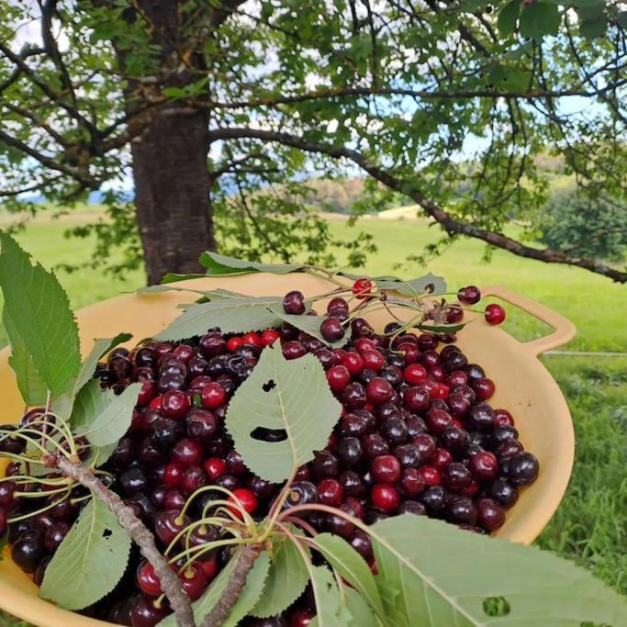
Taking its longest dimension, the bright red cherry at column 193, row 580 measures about 2.0 centimeters.
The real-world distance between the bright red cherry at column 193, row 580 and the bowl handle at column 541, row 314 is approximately 36.4 centimeters.
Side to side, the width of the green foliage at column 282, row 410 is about 6.9 centimeters.
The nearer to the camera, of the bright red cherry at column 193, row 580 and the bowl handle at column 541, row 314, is the bright red cherry.
